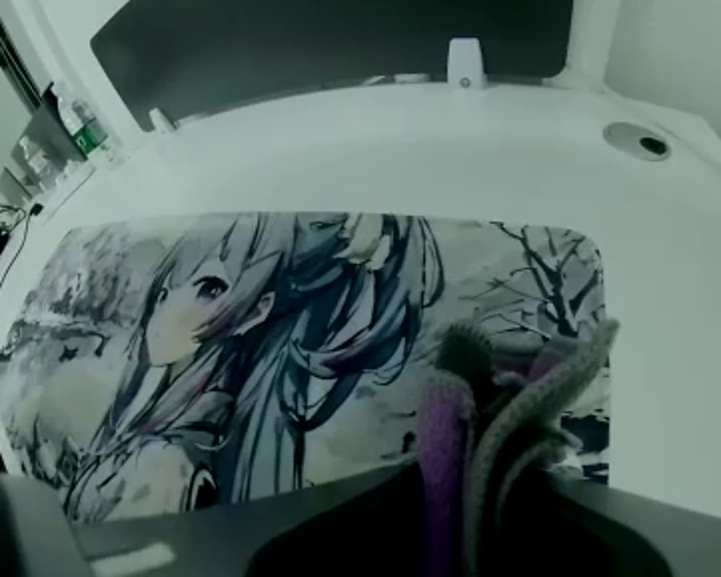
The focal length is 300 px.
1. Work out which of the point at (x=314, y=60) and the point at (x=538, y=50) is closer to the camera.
The point at (x=538, y=50) is nearer.
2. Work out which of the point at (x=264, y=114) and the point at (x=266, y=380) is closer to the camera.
The point at (x=266, y=380) is nearer.
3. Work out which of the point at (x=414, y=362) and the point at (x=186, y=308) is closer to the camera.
The point at (x=414, y=362) is nearer.
